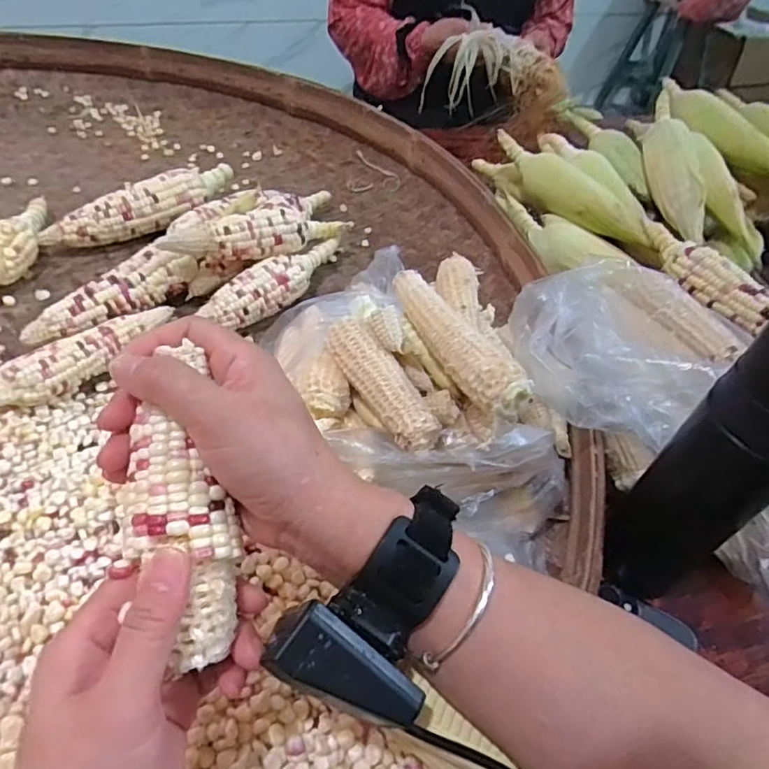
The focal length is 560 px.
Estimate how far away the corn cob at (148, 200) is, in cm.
64.3
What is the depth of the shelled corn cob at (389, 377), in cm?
39.4
